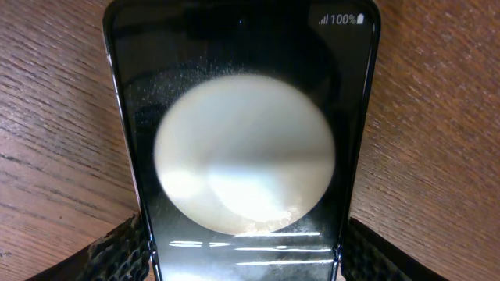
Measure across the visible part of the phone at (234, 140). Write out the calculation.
Actual span ≈ 7.4 cm
Endpoints: (126, 140), (360, 140)
Span in pixels = 360 − 126 = 234 px
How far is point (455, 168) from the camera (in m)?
0.09
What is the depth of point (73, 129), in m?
0.09
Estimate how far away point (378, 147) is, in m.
0.09
